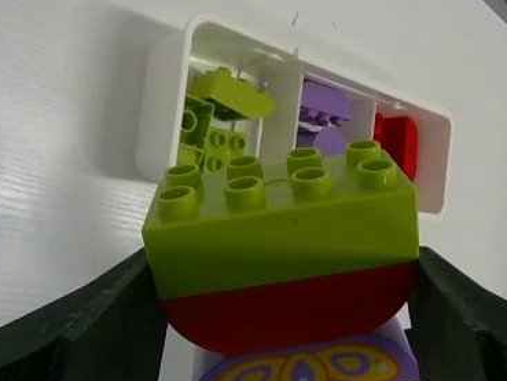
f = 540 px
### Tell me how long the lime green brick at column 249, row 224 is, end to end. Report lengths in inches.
I'd guess 2.5 inches.

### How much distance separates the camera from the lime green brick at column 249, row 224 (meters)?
The depth is 0.122 meters.

